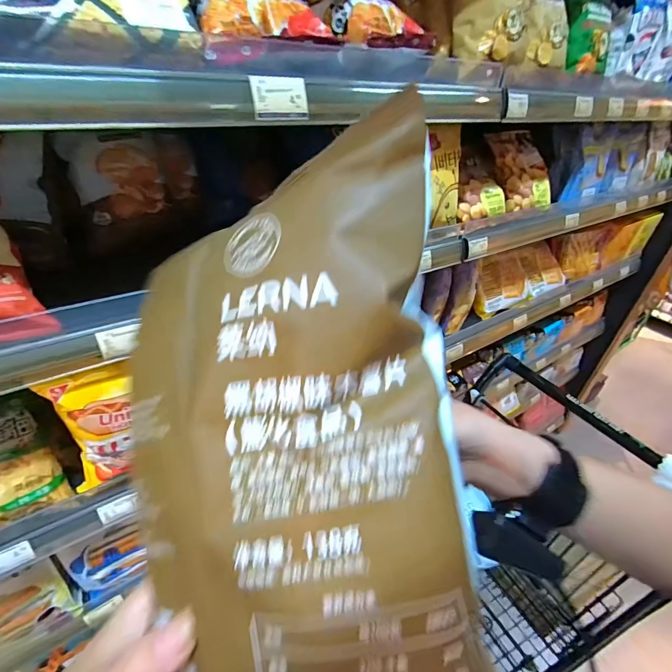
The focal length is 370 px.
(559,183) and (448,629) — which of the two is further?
(559,183)

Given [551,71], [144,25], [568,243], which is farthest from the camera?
[568,243]

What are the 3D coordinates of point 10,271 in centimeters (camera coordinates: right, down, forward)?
(-37.1, -7.3, 41.4)

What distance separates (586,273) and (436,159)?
3.094ft

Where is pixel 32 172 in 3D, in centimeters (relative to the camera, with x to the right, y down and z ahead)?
(-39.4, -21.2, 47.5)

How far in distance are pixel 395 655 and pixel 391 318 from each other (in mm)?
107

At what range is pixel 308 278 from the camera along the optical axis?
137 mm

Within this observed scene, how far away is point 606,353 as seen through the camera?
1.763 meters

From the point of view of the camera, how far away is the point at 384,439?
0.430 feet

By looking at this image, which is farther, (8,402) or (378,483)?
(8,402)

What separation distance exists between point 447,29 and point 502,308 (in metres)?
0.694

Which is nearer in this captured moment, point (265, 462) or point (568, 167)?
point (265, 462)

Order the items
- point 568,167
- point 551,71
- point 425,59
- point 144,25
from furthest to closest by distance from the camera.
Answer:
point 568,167, point 551,71, point 425,59, point 144,25

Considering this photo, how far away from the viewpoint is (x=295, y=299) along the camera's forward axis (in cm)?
13.6

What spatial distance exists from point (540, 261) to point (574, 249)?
0.421ft

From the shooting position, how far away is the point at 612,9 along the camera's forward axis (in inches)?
29.74

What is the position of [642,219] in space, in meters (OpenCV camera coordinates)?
(1.041, -0.392, 1.291)

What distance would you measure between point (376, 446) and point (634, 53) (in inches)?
42.74

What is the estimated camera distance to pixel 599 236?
124.6cm

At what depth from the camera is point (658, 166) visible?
1182 millimetres

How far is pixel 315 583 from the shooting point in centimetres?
12.0

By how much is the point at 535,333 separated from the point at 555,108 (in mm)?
788

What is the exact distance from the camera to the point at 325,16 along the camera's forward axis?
0.489 metres
